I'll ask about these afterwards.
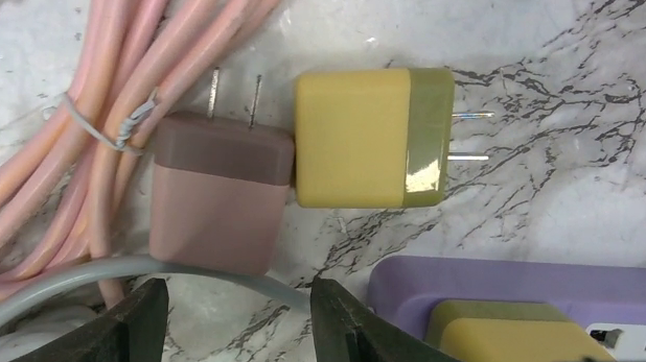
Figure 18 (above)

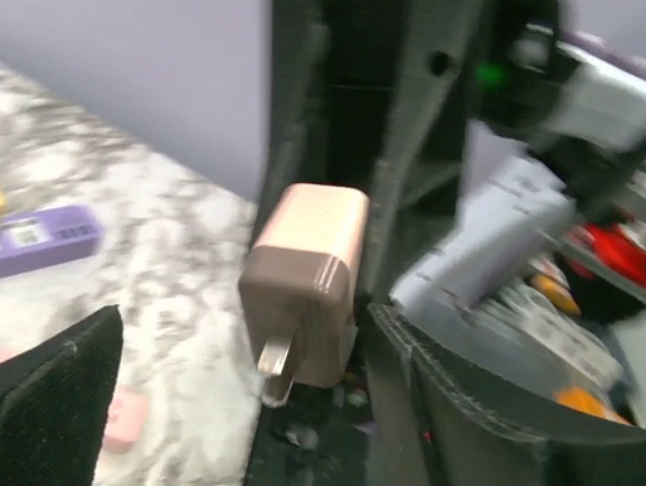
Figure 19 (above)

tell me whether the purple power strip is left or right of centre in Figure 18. Right
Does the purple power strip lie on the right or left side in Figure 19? Left
